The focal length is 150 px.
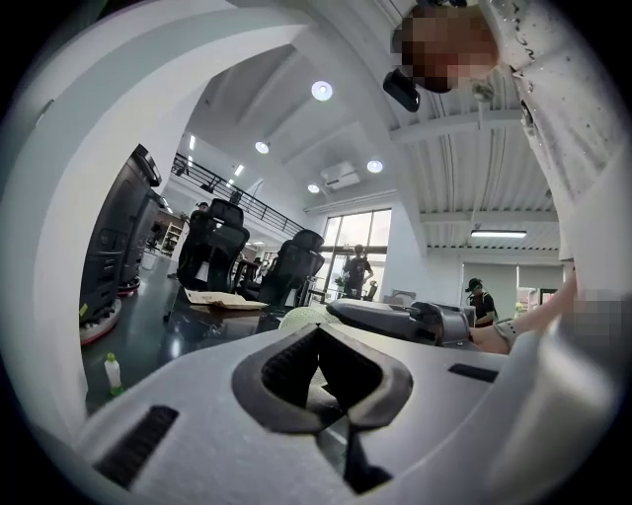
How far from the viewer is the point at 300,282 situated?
1.251 metres
